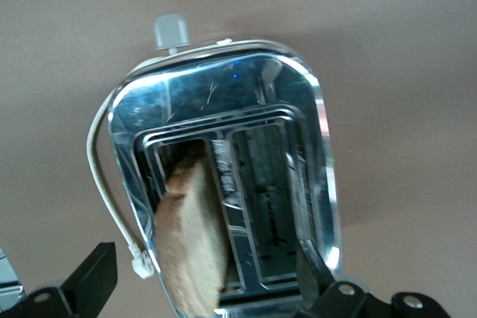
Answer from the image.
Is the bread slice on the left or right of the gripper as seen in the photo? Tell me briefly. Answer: Left.
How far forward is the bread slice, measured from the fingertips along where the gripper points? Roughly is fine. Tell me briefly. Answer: 0.03 m from the fingertips.
